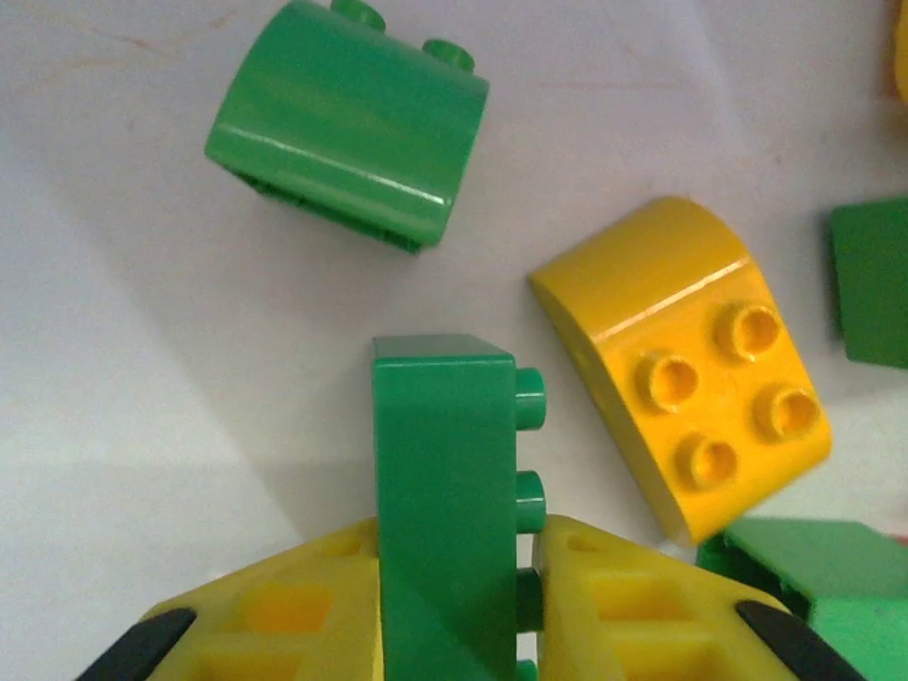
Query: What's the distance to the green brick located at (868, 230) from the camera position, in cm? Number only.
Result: 10.3
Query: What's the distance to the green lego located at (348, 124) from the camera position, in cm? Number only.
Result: 7.2
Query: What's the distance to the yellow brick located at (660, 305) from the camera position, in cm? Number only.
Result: 9.1
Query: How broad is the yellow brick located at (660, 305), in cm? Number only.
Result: 3.4
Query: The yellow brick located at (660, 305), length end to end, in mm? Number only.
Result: 57
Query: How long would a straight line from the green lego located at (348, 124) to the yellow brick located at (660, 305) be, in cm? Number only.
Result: 5.6
